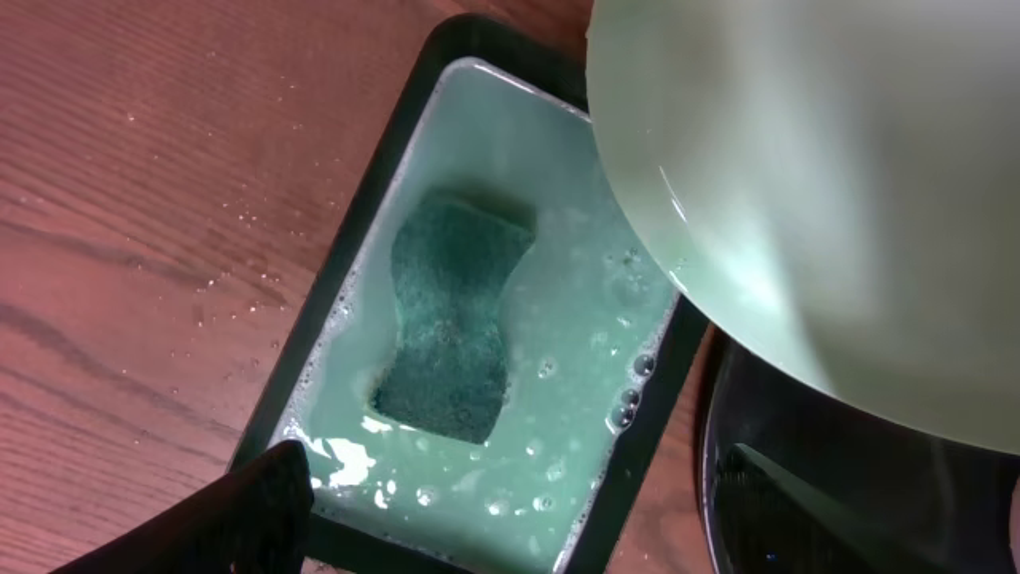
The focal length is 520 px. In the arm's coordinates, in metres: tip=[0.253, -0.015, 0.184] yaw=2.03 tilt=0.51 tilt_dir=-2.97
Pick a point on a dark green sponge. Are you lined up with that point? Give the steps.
Dark green sponge: pixel (455, 319)
Going straight down, the gripper lands at: (456, 360)
Error right in the picture: about -0.001 m
Error up in the picture: about 0.021 m
Picture right, in the arm's axes = (cos(yaw), sin(yaw)) = (cos(2.03), sin(2.03)) = (-0.443, 0.896)
Picture up, in the arm's axes = (-sin(yaw), cos(yaw)) = (-0.896, -0.443)
Move = error right * picture right + error up * picture up = -0.001 * (-0.443, 0.896) + 0.021 * (-0.896, -0.443) = (-0.018, -0.010) m
Goal = tip + move = (0.253, -0.015) + (-0.018, -0.010) = (0.235, -0.025) m
Length of the move = sqrt((-0.018)^2 + (-0.010)^2) = 0.021 m
Lined up (within 0.02 m)? 0.021 >= 0.02, so no
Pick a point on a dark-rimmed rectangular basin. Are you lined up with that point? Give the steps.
Dark-rimmed rectangular basin: pixel (345, 303)
Going straight down, the gripper lands at: (456, 360)
Error right in the picture: about -0.058 m
Error up in the picture: about 0.030 m
Picture right, in the arm's axes = (cos(yaw), sin(yaw)) = (cos(2.03), sin(2.03)) = (-0.443, 0.896)
Picture up, in the arm's axes = (-sin(yaw), cos(yaw)) = (-0.896, -0.443)
Move = error right * picture right + error up * picture up = -0.058 * (-0.443, 0.896) + 0.030 * (-0.896, -0.443) = (-0.001, -0.065) m
Goal = tip + move = (0.253, -0.015) + (-0.001, -0.065) = (0.252, -0.080) m
Length of the move = sqrt((-0.001)^2 + (-0.065)^2) = 0.065 m
Lined up (within 0.02 m)? 0.065 >= 0.02, so no
